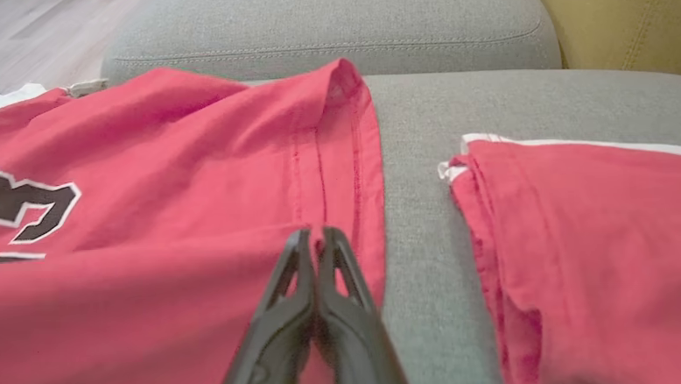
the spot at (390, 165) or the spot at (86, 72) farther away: the spot at (86, 72)
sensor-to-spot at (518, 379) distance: 0.127 metres
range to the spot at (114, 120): 0.249 metres
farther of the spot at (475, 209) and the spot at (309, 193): the spot at (309, 193)
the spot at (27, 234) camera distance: 0.204 metres
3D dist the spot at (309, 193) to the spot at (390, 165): 0.054 metres
